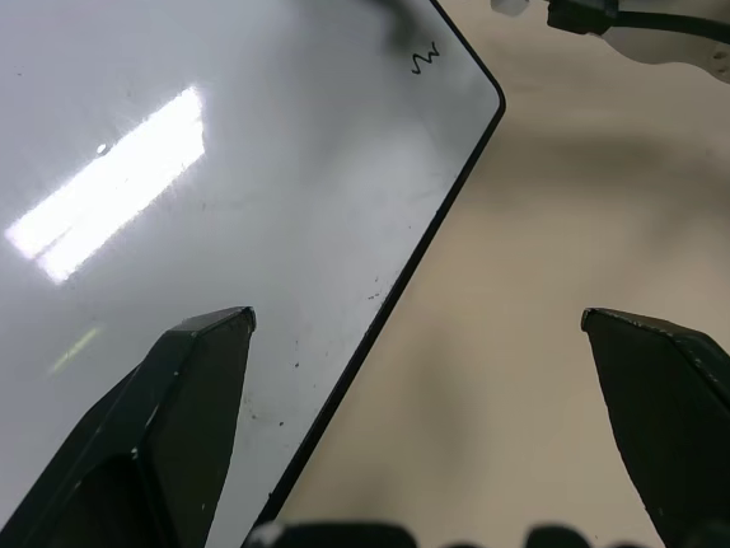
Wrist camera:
[request] How far does the camera sit from the spot at (262, 154)?
(1) 2 cm (2) 8 cm (3) 4 cm (4) 17 cm
[reply] (4)
[request] Where along the depth axis is the spot at (165, 76), counting from the camera?
(1) 16 cm (2) 28 cm
[reply] (1)
[request] Tell me how far into the scene the spot at (254, 248) sits, measured from the camera.
(1) 28 cm (2) 9 cm (3) 50 cm (4) 16 cm
[reply] (4)
